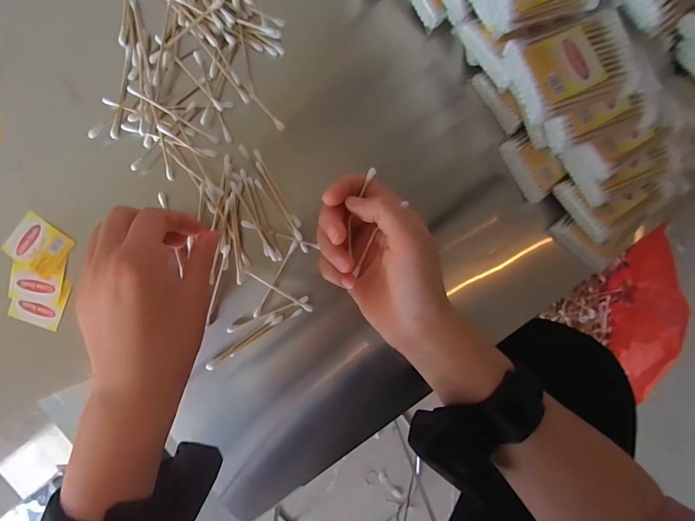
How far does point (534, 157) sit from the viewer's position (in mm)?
289

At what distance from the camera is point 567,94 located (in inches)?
8.79

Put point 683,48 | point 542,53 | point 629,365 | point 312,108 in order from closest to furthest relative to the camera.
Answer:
point 542,53
point 683,48
point 312,108
point 629,365

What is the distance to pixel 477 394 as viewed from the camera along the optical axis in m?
0.238

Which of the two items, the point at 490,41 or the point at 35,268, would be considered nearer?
the point at 490,41

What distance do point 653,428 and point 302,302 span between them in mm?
720

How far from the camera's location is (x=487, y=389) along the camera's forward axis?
0.237 m

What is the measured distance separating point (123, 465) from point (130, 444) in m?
0.011

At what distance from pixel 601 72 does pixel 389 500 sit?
0.885m

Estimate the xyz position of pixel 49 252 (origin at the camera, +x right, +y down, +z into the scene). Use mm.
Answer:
(-238, -6, 279)

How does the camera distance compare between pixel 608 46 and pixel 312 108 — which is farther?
pixel 312 108

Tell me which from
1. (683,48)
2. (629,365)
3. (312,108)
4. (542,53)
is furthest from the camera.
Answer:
(629,365)

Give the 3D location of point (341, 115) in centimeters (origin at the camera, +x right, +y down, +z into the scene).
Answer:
(-0.7, -16.2, 39.2)

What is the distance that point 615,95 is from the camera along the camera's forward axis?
0.236m

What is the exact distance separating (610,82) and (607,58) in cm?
1.5

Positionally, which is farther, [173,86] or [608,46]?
[173,86]

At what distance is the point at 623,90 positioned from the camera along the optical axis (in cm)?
23.4

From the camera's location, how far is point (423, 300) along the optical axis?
227 millimetres

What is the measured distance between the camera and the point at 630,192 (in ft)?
0.920

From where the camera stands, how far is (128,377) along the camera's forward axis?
20.2 centimetres

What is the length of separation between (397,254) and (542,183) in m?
0.161

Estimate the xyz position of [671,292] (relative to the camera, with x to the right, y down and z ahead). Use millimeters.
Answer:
(504, 49, 555)

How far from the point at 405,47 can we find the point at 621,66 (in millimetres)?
174
